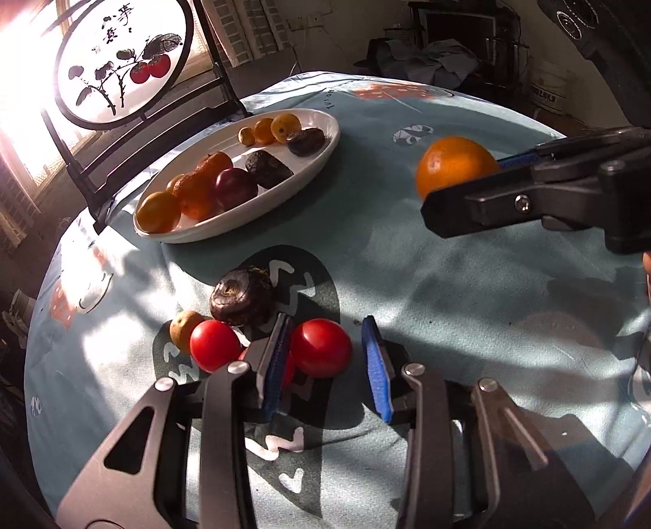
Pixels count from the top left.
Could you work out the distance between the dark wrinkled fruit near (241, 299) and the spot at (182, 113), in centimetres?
103.8
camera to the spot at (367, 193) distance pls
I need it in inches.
7.9
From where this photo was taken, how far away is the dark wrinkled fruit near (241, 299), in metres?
0.137
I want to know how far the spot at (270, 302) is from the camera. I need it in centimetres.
14.6
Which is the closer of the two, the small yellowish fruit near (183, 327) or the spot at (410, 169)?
small yellowish fruit near (183, 327)
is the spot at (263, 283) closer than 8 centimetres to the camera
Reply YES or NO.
NO
